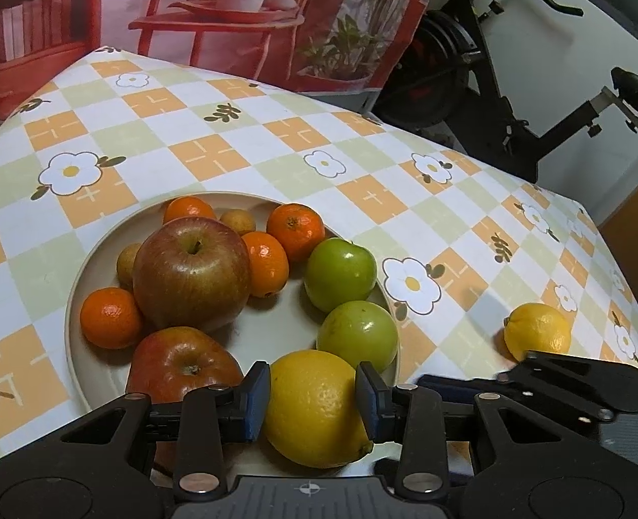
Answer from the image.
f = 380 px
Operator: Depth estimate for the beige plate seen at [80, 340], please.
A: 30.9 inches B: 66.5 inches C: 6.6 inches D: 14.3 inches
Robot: C
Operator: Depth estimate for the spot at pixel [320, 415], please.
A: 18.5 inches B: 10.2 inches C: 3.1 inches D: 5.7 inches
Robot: D
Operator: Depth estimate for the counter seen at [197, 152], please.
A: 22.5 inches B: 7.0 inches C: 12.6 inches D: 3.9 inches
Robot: C
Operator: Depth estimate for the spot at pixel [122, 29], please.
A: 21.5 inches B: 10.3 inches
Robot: A
